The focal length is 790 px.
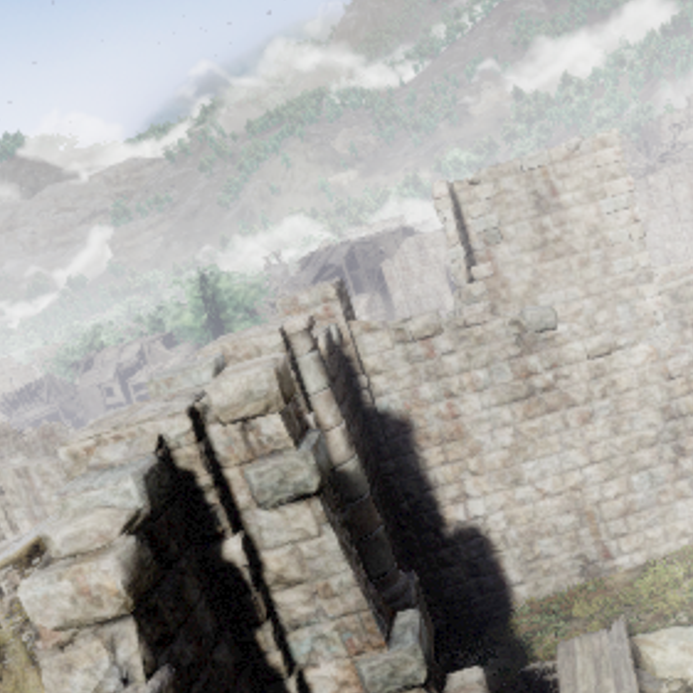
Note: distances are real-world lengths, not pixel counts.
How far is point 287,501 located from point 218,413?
1137mm

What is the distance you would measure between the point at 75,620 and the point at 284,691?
9.13 ft

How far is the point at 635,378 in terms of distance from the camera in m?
16.7

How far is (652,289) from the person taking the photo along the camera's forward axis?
20559mm

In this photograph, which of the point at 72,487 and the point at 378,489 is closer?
the point at 72,487

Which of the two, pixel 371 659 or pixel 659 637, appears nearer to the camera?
pixel 371 659

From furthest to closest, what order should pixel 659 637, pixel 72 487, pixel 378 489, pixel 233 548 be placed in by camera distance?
pixel 378 489
pixel 659 637
pixel 233 548
pixel 72 487

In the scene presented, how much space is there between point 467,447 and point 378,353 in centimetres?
287

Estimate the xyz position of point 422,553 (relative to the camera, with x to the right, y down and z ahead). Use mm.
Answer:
(1815, 4717, 17788)

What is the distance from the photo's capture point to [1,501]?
24799 millimetres

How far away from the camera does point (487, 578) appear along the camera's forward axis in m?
17.9

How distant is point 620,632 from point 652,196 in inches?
1565

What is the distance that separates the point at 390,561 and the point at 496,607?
6211 millimetres

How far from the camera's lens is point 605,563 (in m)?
17.5

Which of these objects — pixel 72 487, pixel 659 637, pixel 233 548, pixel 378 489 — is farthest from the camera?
pixel 378 489

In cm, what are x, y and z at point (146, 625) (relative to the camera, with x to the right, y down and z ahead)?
(-153, 227, 683)

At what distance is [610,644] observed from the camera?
1337 centimetres

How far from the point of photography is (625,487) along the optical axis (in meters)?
17.1

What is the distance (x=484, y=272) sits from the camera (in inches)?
860

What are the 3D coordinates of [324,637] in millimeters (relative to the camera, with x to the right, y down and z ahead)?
(-175, 3138, 8639)

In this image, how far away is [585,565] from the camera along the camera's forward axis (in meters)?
17.5

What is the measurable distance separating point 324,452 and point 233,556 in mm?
1415

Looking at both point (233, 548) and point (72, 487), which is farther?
point (233, 548)
